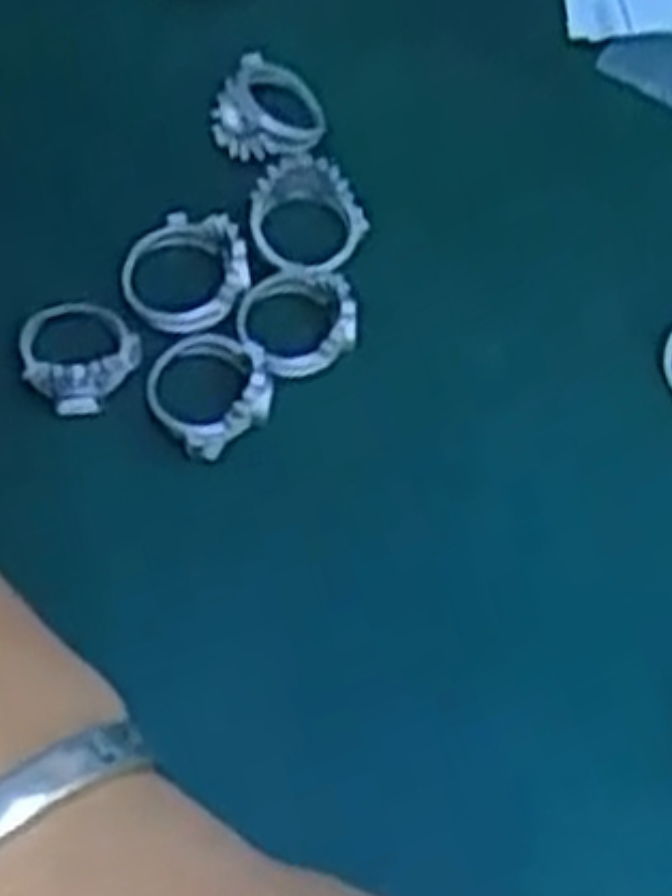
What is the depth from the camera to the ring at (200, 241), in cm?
30.5
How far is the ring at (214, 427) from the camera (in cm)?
29.7
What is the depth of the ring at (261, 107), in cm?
32.1
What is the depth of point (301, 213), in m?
0.31
